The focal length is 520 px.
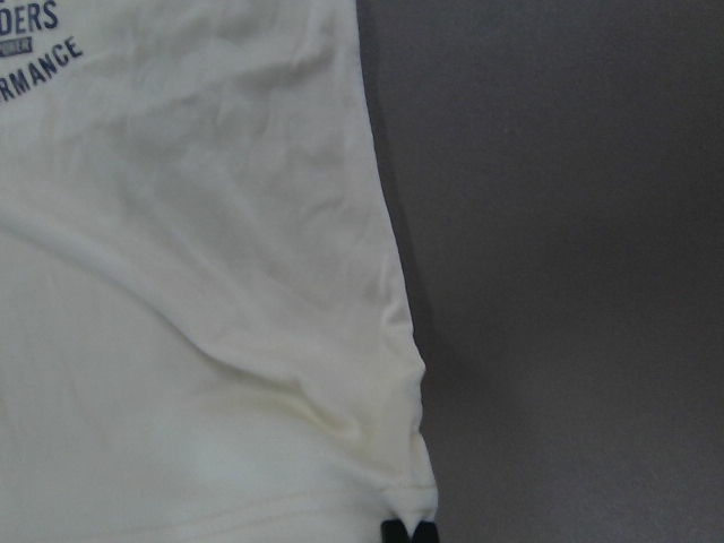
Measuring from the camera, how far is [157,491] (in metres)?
0.235

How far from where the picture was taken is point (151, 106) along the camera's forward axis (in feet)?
0.744

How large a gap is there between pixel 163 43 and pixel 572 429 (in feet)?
0.773

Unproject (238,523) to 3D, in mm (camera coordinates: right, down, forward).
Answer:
(-52, 106, 218)

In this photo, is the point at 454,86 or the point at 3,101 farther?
the point at 3,101

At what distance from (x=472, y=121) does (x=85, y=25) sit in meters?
0.173

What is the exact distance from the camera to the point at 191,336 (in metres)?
0.229

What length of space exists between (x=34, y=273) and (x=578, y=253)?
237 mm

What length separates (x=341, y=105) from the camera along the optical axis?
0.216 meters

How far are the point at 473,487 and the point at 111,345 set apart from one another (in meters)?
0.170

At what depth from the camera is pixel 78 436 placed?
0.788ft

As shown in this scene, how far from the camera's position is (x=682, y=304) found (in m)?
0.204

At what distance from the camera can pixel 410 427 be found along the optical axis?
0.192 meters

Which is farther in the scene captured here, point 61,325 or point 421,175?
point 61,325

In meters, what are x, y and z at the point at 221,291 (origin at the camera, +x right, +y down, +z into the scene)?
(-0.062, 0.009, 0.226)

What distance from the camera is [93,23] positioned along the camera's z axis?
228 mm

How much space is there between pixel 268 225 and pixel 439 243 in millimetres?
72

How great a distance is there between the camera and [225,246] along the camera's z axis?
0.740 ft

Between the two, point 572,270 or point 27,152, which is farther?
point 27,152

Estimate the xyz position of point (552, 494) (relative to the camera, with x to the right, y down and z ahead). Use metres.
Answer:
(0.078, 0.093, 0.215)

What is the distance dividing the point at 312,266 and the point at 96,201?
0.335 feet
